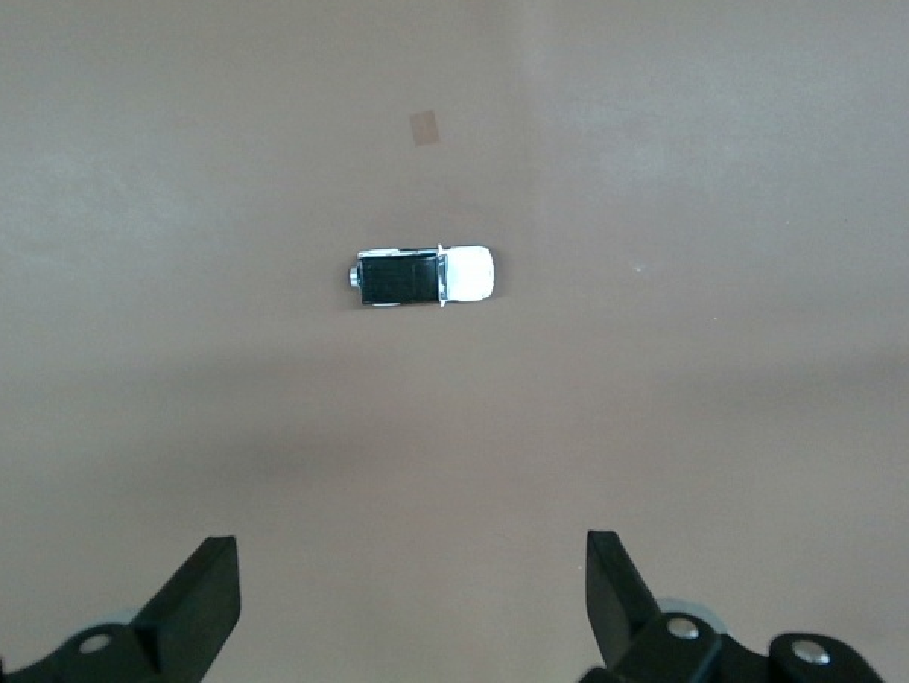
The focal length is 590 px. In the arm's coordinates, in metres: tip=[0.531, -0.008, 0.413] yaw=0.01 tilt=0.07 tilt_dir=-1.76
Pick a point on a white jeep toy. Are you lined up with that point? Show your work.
White jeep toy: at (426, 276)
Where the gripper would land: (448, 319)
Gap right in the picture ≈ -0.019 m
Gap up in the picture ≈ 0.046 m
Picture right, in the arm's axes = (cos(yaw), sin(yaw)) = (cos(0.01), sin(0.01)) = (1.000, 0.010)
Picture up, in the arm's axes = (-sin(yaw), cos(yaw)) = (-0.010, 1.000)
Move = gap right × picture right + gap up × picture up = -0.019 × (1.000, 0.010) + 0.046 × (-0.010, 1.000) = (-0.019, 0.046) m
New position = tip + move = (0.531, -0.008) + (-0.019, 0.046) = (0.512, 0.038) m
Distance to move = √((-0.019)² + 0.046²) = 0.050 m
Lined up (within 0.02 m)? 0.050 ≥ 0.02, so no
